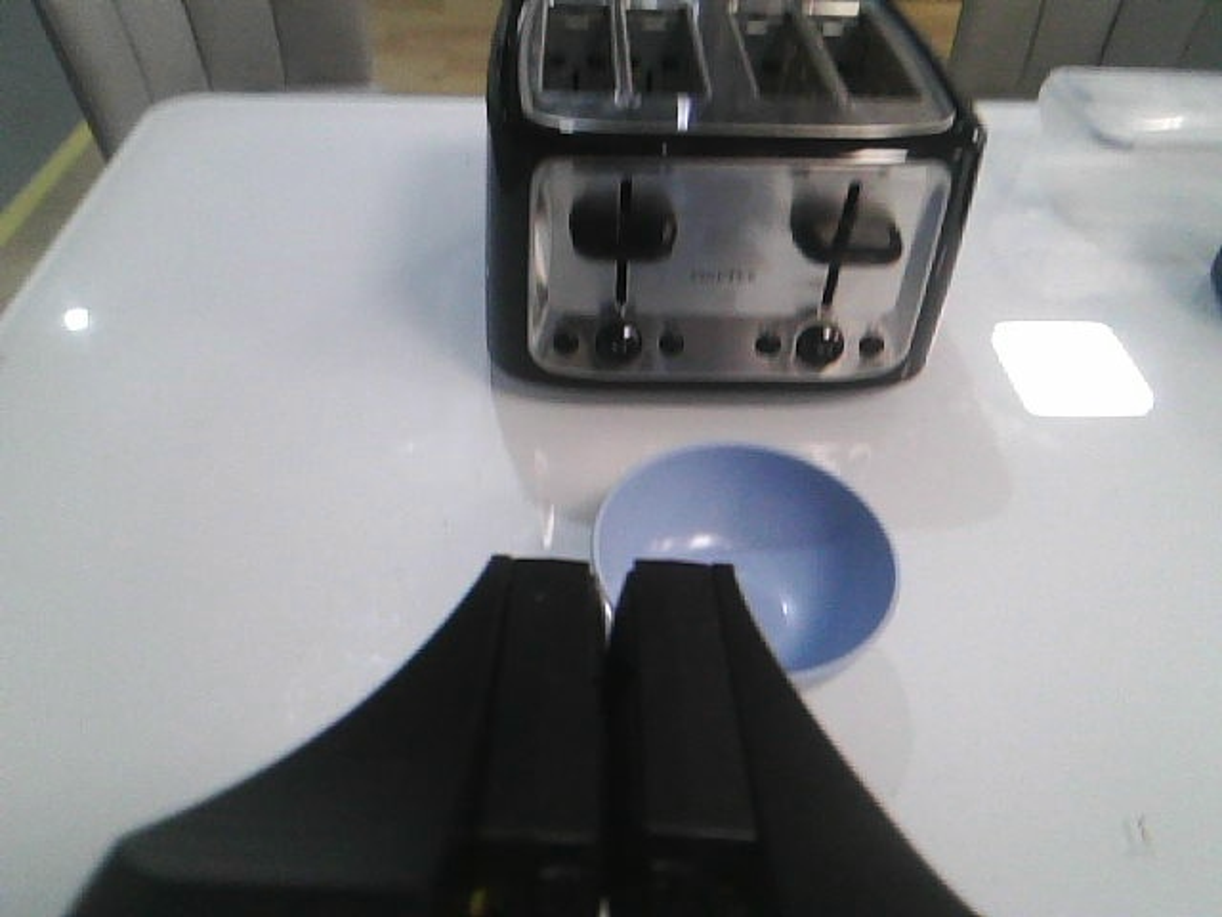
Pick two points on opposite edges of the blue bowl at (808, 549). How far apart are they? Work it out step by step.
Real size ~ 13.2 cm
Edge pixels: (611, 492), (890, 608)
Size in the image = sqrt((890 - 611)**2 + (608 - 492)**2) = 302 px
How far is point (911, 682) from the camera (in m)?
0.431
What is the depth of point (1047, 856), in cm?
37.6
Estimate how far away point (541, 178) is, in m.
0.460
